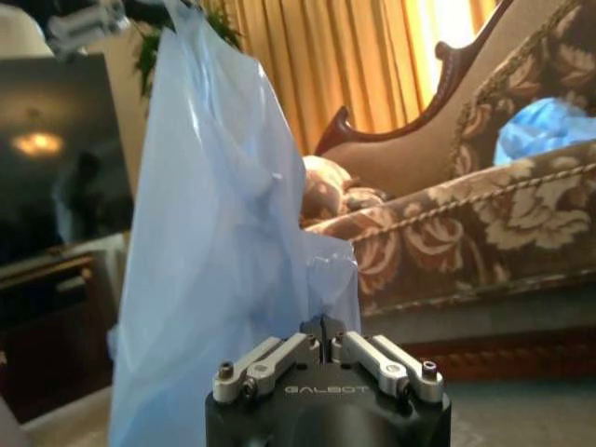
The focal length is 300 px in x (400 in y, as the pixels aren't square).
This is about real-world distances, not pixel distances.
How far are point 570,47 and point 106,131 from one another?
2585 mm

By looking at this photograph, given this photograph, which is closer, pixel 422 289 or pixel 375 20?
pixel 422 289

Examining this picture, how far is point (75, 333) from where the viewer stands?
6.287ft

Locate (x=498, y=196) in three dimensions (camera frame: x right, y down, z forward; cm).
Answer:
(45.9, -5.7, 70.0)

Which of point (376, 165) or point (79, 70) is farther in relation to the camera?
point (79, 70)

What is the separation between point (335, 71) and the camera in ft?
7.829

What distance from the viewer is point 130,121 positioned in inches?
89.42

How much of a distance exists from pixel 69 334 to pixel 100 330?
165 millimetres

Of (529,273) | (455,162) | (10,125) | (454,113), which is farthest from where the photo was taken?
(10,125)

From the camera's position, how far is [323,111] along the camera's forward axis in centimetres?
250.3

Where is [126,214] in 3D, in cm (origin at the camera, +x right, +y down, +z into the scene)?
(-127.4, -8.2, 219.0)

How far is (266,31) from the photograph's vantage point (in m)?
2.548

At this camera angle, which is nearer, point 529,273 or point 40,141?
point 529,273

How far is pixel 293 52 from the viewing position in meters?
2.482

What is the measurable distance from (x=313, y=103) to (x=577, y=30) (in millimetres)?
1679

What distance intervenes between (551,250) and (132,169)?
2425mm

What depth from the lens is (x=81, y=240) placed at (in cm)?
204.1

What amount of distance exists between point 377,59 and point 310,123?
2.135 ft

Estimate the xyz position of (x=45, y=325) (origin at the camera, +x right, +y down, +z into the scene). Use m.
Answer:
(-1.563, 0.438, 1.829)

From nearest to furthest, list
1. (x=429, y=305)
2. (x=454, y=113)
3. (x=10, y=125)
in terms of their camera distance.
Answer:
(x=429, y=305)
(x=454, y=113)
(x=10, y=125)

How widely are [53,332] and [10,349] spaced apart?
0.621ft

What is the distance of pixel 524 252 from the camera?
66.7cm

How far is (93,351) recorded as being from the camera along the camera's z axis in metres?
1.968
